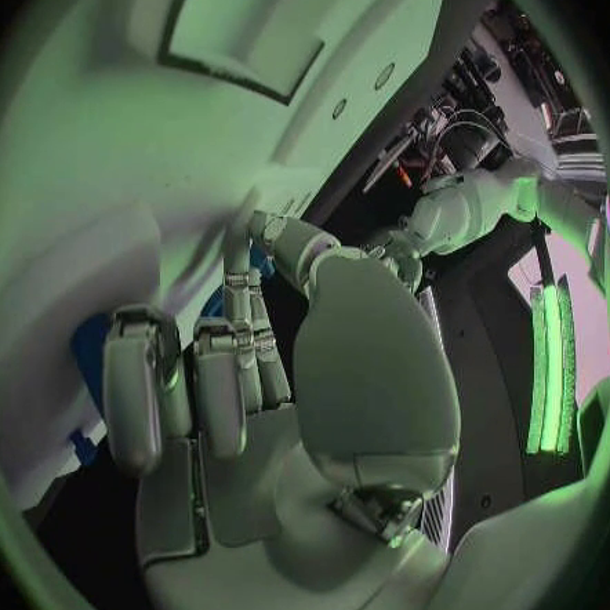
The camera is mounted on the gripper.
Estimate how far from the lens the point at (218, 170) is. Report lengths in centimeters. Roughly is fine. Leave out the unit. 7
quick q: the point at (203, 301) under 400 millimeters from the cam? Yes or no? yes
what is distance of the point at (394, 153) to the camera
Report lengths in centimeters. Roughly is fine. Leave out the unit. 118
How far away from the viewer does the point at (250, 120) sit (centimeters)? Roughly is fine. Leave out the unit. 6
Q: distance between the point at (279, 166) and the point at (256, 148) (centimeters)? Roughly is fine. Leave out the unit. 3
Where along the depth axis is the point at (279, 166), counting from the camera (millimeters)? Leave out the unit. 106
